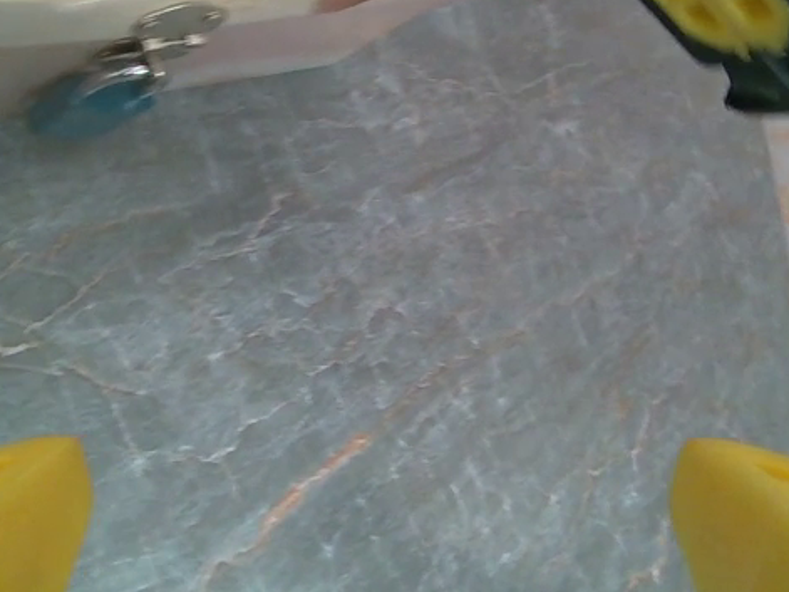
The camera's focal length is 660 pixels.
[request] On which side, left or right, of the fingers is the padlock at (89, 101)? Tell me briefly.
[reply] Confirmed: left.
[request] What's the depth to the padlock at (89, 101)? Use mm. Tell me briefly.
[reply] I'd estimate 163 millimeters.
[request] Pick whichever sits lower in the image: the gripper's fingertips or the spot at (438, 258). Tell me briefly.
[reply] In the image, the gripper's fingertips appear lower than the spot at (438, 258).
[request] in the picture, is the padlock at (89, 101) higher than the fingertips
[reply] Yes.
